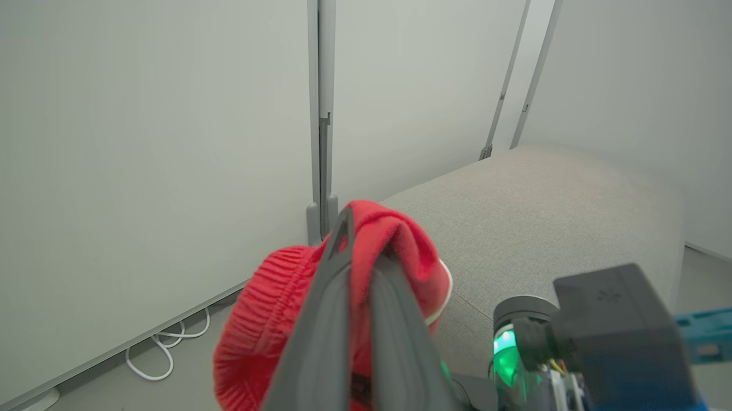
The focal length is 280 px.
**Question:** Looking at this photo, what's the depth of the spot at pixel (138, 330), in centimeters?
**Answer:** 60.8 centimeters

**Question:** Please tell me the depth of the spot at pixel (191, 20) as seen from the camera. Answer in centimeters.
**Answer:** 46.6 centimeters

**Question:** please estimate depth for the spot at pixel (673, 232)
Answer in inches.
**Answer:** 23.8 inches

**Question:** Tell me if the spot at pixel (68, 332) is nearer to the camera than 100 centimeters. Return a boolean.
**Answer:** true

